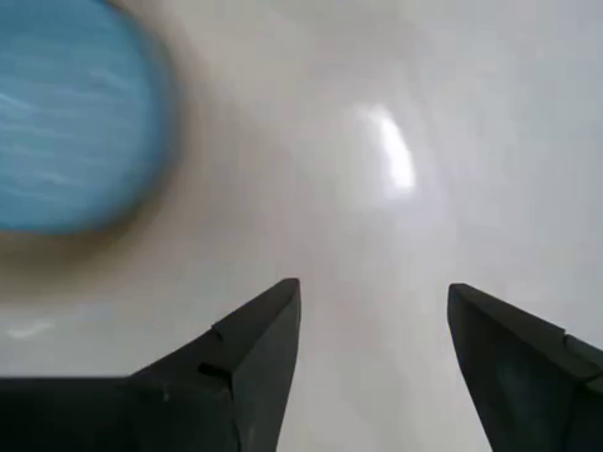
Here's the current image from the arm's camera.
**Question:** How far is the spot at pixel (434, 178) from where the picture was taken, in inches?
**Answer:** ~12.0 inches

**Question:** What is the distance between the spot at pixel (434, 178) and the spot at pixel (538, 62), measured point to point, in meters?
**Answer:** ~0.122 meters

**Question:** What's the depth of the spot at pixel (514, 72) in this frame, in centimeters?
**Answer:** ~30.0 centimeters

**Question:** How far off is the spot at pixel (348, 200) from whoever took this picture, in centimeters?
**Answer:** ~31.0 centimeters

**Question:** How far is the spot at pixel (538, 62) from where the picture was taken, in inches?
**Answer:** ~11.8 inches

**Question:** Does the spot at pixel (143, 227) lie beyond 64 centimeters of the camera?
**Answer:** Nope

